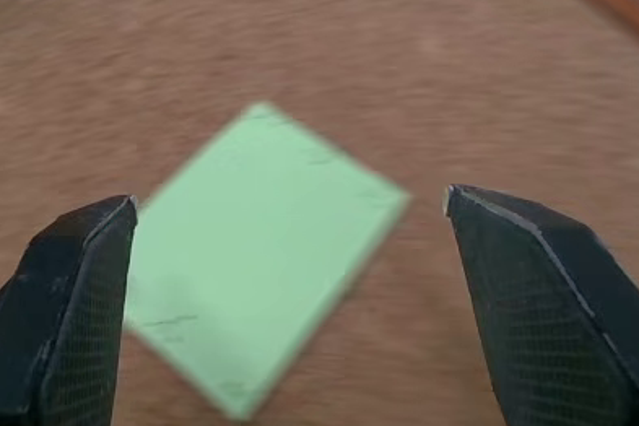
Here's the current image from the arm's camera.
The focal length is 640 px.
**How far into the scene is the green note, counting from the camera, in mm?**
166 mm

**need width of the green note
Report lengths in mm.**
54 mm

